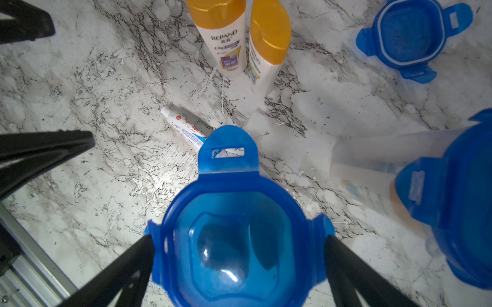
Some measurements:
**What depth does the camera see the white bottle at [219, 16] at?**
around 4.9 inches

**how far is the white bottle at [219, 16] off the gripper centerline, left or right?**
0.6 inches to the left

**camera image wise should i go up or down to be aiming at the white bottle at [219, 16]**
up

